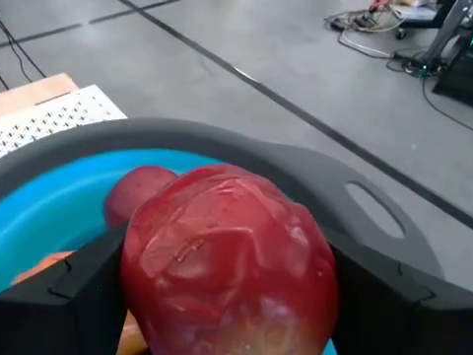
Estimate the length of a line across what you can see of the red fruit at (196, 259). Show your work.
True size ≈ 5.5 cm
Endpoints: (121, 259), (333, 259)
Size in the image = 333 - 121 = 212 px
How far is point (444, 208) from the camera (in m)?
1.497
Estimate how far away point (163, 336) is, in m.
0.073
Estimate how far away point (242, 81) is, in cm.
215.8
